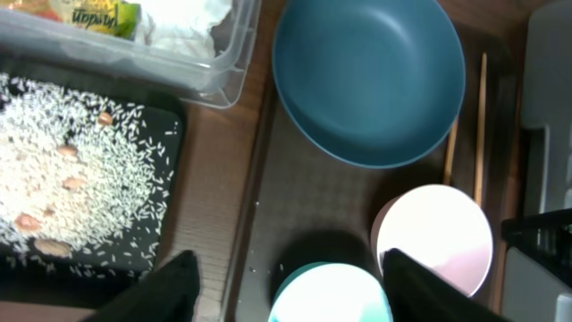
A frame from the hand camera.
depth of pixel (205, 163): 11.5 inches.
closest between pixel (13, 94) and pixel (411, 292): Pixel (411, 292).
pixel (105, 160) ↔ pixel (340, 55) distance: 10.4 inches.
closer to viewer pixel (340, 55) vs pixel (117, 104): Pixel (117, 104).
